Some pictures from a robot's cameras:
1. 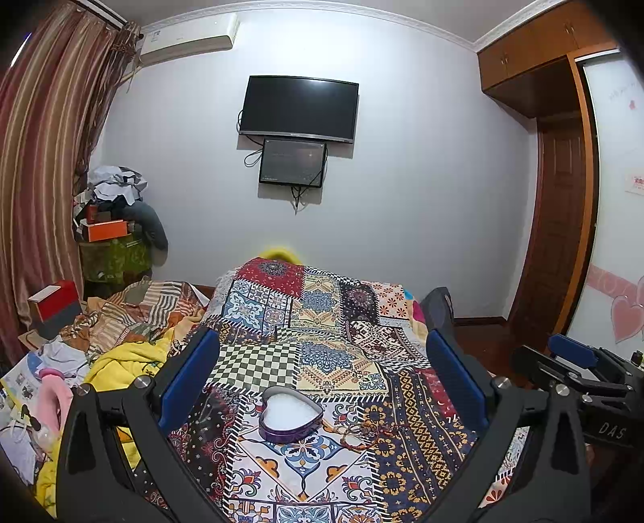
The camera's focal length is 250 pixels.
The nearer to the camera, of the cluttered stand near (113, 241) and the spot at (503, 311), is the cluttered stand near (113, 241).
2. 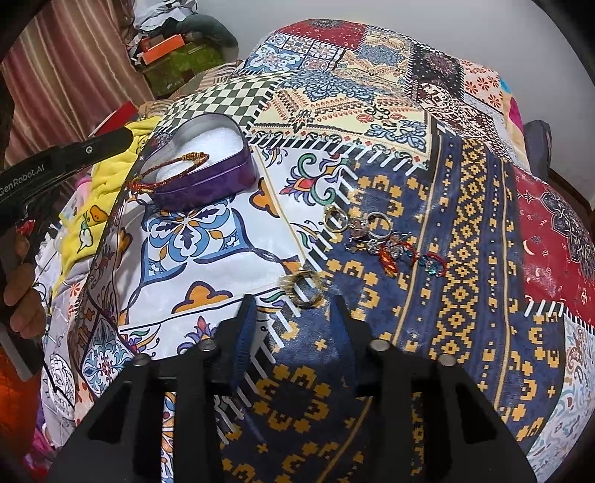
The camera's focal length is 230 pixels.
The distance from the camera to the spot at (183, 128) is 0.19 meters.
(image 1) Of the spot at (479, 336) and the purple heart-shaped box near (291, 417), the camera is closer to the purple heart-shaped box near (291, 417).
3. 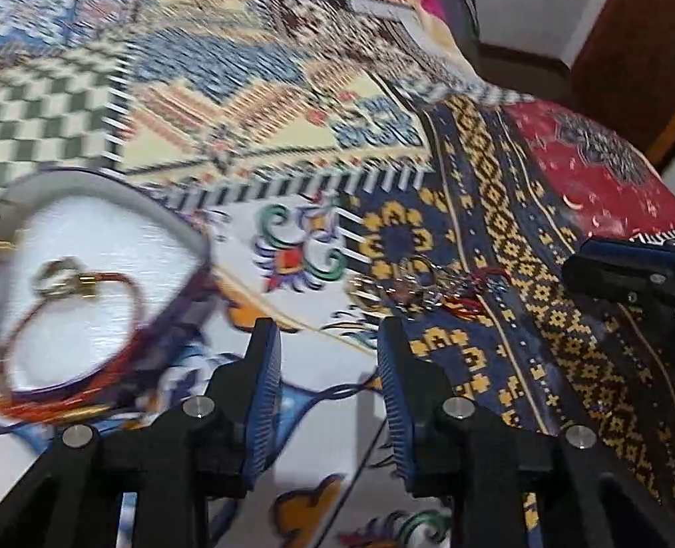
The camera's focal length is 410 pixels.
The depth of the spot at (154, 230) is 0.15 meters.
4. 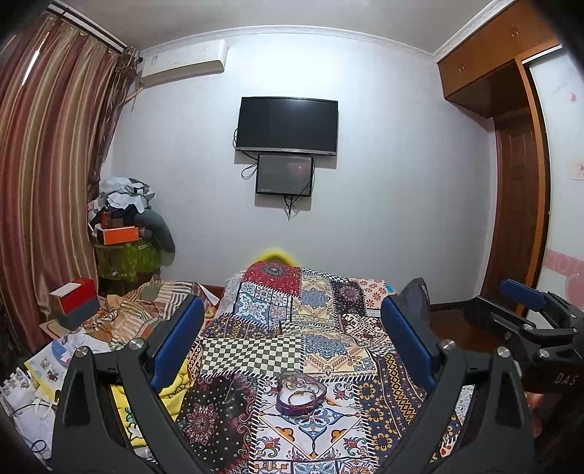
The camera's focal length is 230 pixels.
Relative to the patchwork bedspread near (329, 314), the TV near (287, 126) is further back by 0.66 meters.
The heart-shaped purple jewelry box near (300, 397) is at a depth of 0.34 meters.
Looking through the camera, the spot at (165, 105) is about 1.51 meters away.
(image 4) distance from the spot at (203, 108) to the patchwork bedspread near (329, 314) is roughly 1.75 meters
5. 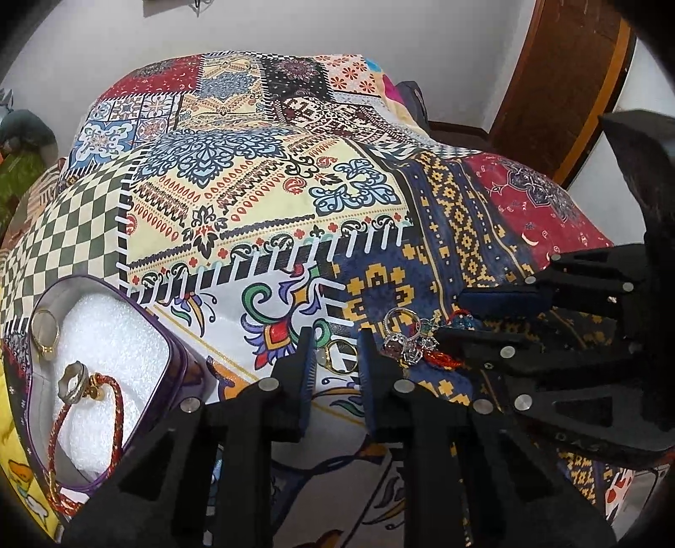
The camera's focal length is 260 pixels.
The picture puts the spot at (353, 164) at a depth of 0.17 meters.
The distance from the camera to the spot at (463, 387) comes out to 0.12 meters.
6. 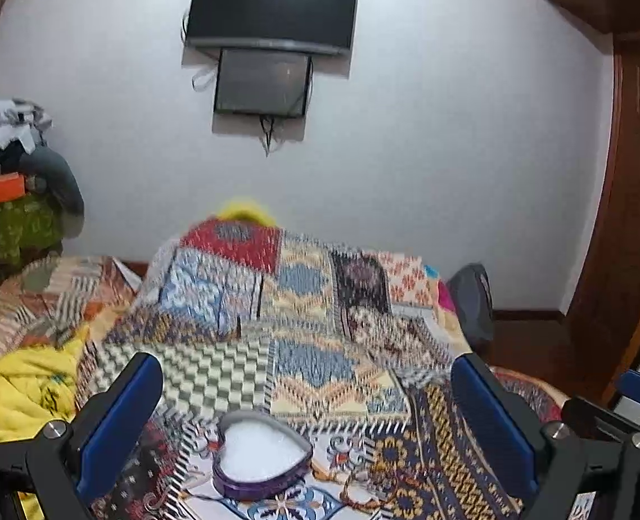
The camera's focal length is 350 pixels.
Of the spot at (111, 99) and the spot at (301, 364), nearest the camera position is the spot at (301, 364).
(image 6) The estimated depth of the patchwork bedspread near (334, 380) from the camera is 0.43 meters.
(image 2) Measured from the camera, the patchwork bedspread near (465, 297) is 0.11 meters away.
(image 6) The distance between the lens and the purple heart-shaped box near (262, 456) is 0.29 meters.
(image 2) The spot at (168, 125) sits 0.24 meters from the camera.
